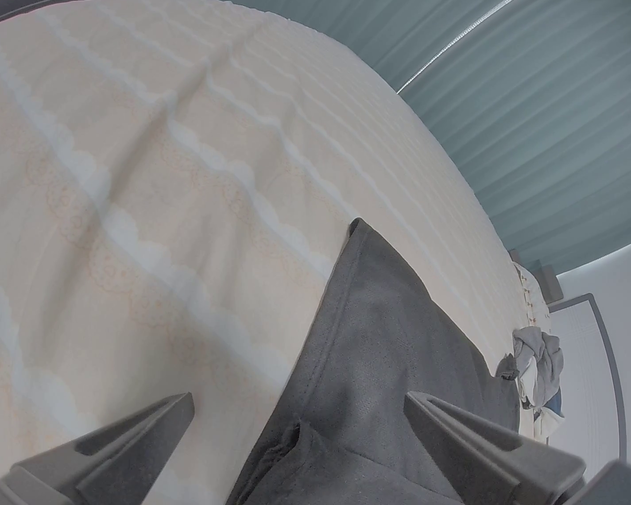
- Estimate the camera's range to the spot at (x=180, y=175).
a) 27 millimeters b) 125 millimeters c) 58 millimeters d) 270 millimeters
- b
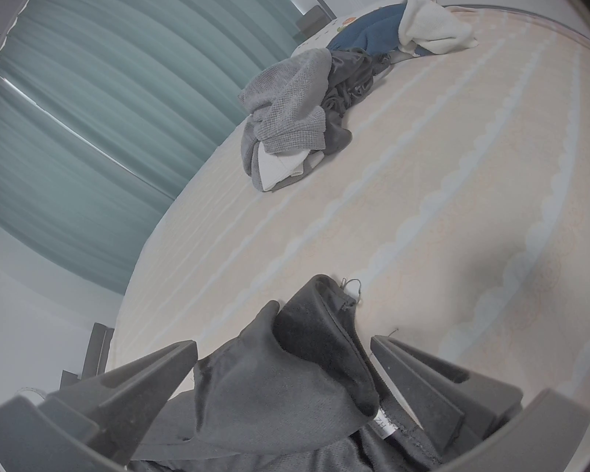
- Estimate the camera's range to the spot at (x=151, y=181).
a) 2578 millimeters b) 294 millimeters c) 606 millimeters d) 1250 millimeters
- d
